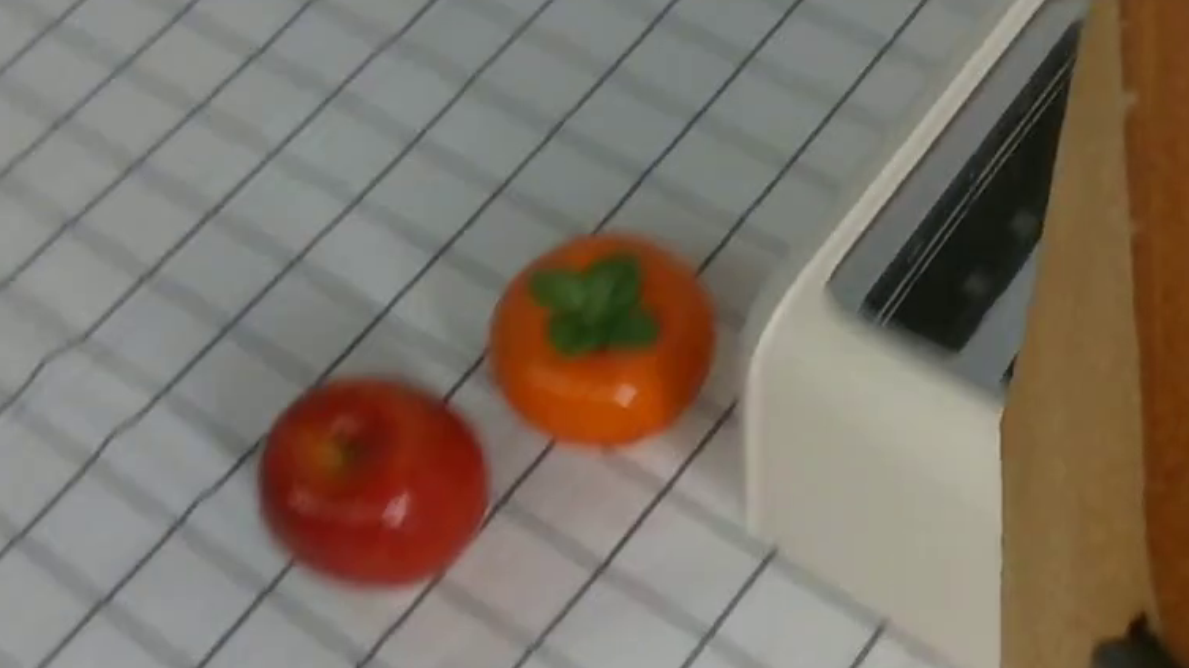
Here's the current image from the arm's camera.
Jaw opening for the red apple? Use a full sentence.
The red apple measures 7.8 cm across.
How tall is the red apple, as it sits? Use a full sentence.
The red apple stands 7.1 cm high.
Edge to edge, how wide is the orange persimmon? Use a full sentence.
The width across the orange persimmon works out to 8.4 cm.
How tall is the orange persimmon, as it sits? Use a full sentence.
In this pose, the height of the orange persimmon is 5.9 cm.
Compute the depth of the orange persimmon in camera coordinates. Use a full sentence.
Relative to the camera, the orange persimmon sits at a depth of 51.7 cm.
